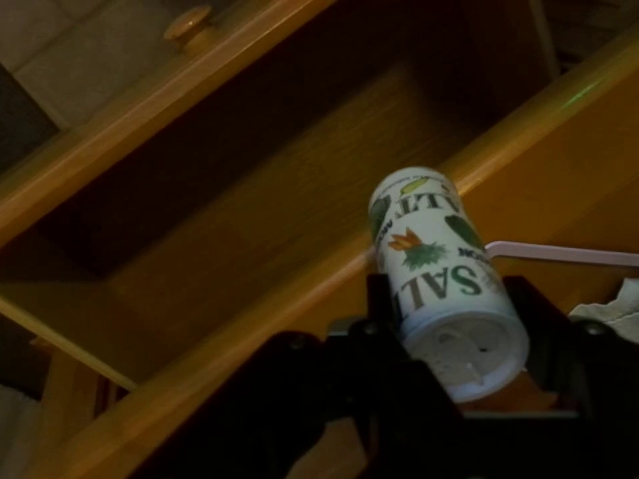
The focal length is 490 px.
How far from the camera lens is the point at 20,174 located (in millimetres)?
406

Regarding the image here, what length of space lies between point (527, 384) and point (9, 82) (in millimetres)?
1027

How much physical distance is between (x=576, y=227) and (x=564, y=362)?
0.869ft

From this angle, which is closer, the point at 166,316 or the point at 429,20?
the point at 429,20

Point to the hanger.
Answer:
(610, 258)

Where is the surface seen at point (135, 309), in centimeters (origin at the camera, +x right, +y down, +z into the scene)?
(-20.9, 8.0, 57.8)

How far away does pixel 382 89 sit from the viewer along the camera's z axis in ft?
1.707

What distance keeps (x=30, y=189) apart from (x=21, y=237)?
5.95 inches

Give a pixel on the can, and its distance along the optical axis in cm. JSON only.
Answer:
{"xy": [432, 259], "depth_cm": 15.4}

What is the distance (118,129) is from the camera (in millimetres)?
351

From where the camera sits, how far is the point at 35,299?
1.447ft

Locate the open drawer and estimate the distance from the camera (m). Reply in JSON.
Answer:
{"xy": [263, 199], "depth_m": 0.550}

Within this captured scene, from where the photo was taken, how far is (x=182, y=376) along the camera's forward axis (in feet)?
1.091

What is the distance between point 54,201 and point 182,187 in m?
0.180

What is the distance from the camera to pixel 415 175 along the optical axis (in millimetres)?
201

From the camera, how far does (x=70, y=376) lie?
1.690 ft

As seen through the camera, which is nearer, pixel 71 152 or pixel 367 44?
pixel 71 152

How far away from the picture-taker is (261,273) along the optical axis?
0.594m

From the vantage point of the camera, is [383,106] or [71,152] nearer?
[71,152]

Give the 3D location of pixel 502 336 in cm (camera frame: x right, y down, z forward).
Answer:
(5.4, 2.8, 13.9)
